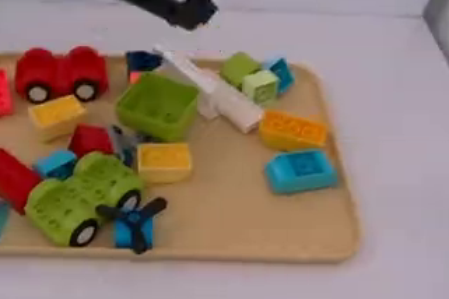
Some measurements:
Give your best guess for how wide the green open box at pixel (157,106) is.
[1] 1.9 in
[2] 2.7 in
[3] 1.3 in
[2]

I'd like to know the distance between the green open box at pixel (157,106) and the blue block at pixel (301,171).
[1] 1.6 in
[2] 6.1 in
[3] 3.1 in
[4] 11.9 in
[2]

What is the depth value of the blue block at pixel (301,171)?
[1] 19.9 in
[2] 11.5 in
[1]

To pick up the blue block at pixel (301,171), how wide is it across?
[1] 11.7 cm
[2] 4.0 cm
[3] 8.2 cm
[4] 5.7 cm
[2]

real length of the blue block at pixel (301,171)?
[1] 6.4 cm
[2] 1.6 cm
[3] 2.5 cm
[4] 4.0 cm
[1]

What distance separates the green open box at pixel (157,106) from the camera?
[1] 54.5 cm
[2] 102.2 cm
[1]

